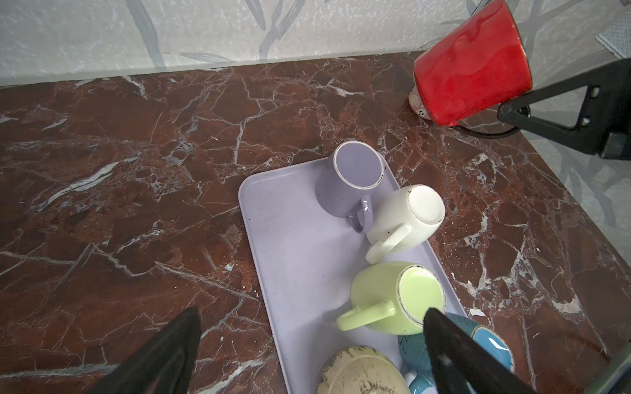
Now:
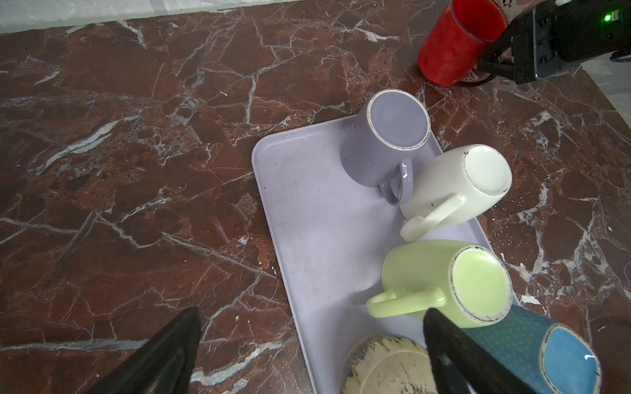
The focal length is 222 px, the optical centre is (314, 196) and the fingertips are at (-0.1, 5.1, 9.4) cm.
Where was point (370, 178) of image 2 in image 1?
[340, 210]
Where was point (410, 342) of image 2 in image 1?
[371, 349]
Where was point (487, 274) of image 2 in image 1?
[426, 288]
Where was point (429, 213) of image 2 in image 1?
[386, 240]
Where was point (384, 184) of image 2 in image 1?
[351, 215]
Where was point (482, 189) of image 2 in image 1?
[422, 220]
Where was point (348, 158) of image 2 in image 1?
[321, 193]
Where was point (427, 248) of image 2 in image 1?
[383, 269]
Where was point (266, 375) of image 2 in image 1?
[248, 391]
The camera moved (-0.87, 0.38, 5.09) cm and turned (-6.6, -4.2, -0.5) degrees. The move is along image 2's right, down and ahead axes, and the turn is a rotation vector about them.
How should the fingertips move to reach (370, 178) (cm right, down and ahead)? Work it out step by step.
In image 1: (340, 210)
Lens distortion: small, but non-square pixels can throw off triangulation
Depth by eye ~ 28.7 cm
Right of the camera ~ 7.3 cm
Down from the camera ~ -2.1 cm
Offset = (right, down, depth) - fingertips = (7.3, -2.1, 28.7) - (-0.1, 5.1, 9.4) = (7.4, -7.2, 19.3) cm
Between the fingers? no
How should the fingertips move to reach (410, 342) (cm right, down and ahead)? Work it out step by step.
In image 1: (371, 349)
Lens distortion: small
With the camera's turn undone = (371, 349) rotated by (6.6, 4.2, 0.5) degrees = (383, 317)
Shift in x = 383 - 410 = -27 px
Pixels from centre = 383 - 314 = 69 px
Depth = (focal length * move right - pixels from centre * move ahead) / shift = (222 * (-0.87) - 69 * 5.09) / (-27) = (-193.14 - 351.21) / (-27) = -544.35 / (-27) = 20.2 cm
Right of the camera ~ 8.7 cm
Down from the camera ~ 12.6 cm
Offset = (right, down, depth) - fingertips = (8.7, 12.6, 20.2) - (-0.1, 5.1, 9.4) = (8.8, 7.5, 10.8) cm
Between the fingers? no
